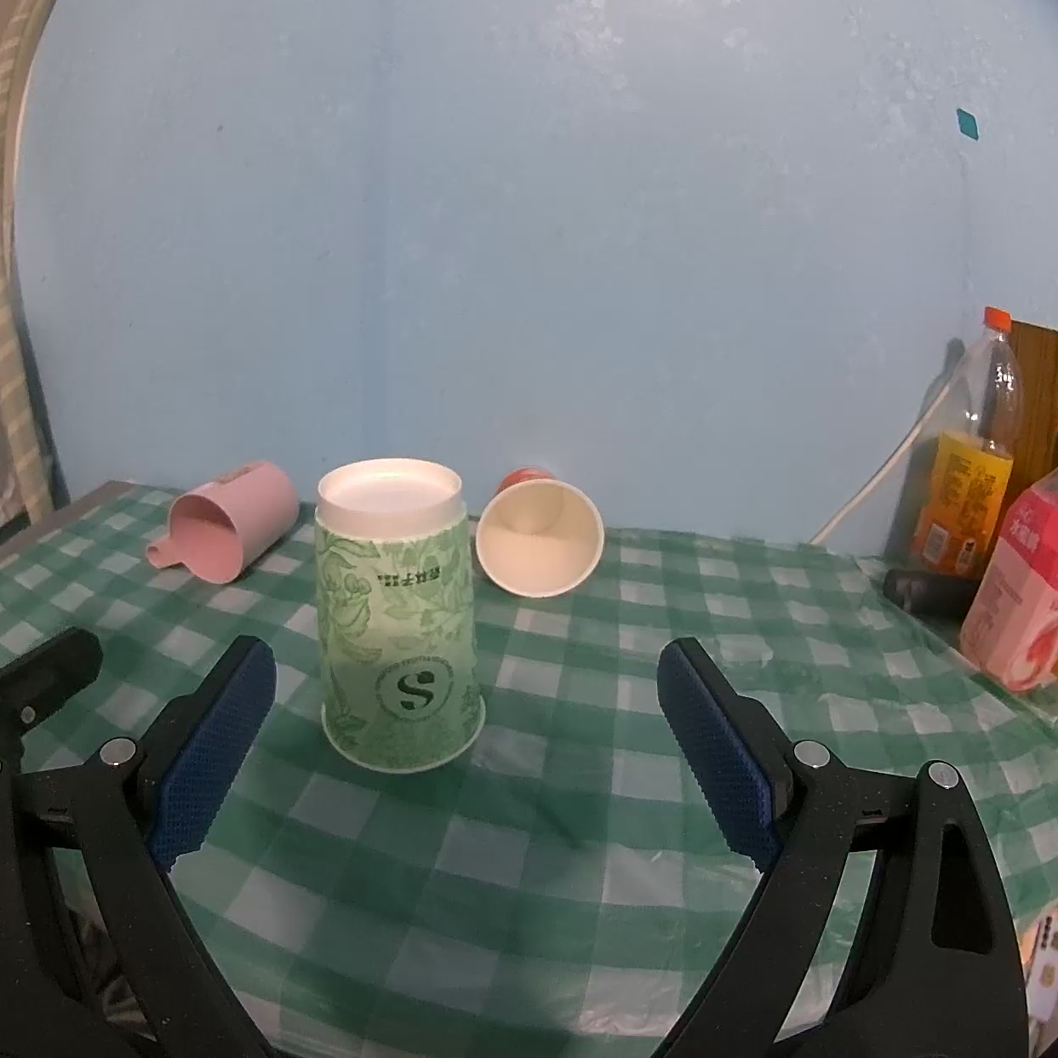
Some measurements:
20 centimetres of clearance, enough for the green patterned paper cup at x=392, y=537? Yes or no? Yes.
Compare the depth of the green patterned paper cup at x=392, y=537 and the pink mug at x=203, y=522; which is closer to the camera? green patterned paper cup
